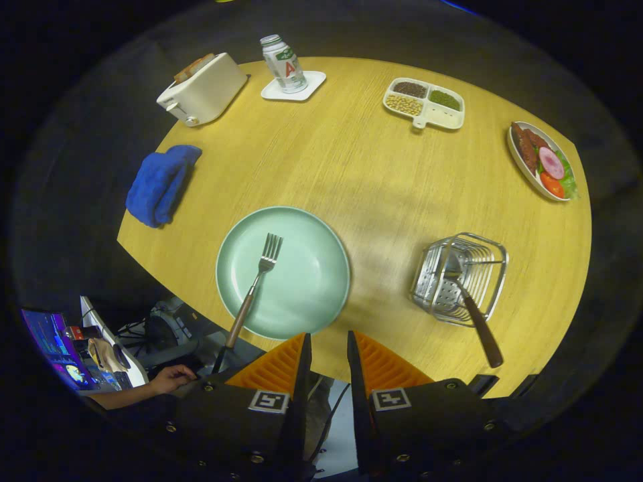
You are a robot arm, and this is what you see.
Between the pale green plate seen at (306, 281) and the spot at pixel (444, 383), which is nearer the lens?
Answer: The spot at pixel (444, 383)
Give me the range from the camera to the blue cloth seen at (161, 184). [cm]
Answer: 33.0 centimeters
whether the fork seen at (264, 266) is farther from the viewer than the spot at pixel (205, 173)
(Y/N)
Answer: N
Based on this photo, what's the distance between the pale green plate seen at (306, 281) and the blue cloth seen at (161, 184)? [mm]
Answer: 351 millimeters
